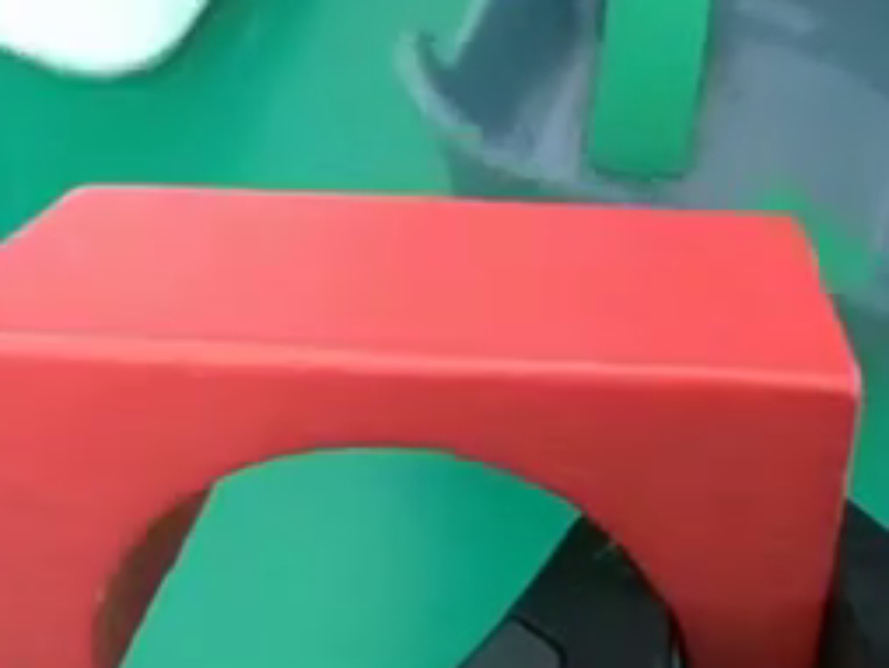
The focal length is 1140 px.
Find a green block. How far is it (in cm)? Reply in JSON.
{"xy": [645, 96], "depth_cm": 31.3}
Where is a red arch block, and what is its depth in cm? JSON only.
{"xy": [194, 334], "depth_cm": 6.9}
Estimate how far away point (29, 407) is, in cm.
6.9
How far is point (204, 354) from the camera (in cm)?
6.8
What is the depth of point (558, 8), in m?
0.326
